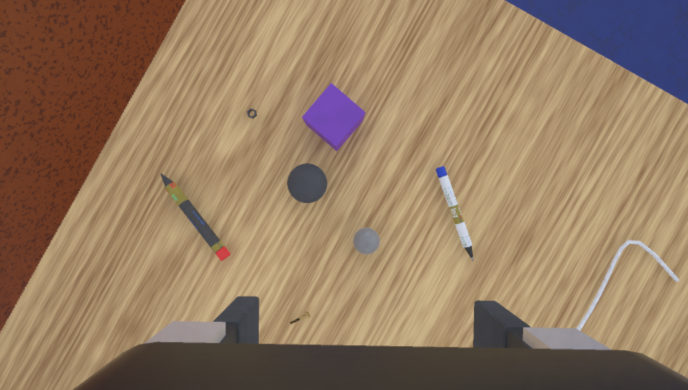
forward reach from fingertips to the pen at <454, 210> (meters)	0.282
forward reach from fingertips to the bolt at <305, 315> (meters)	0.286
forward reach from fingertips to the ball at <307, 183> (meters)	0.249
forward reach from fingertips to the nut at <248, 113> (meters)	0.288
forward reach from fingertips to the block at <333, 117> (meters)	0.247
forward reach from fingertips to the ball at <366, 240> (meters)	0.262
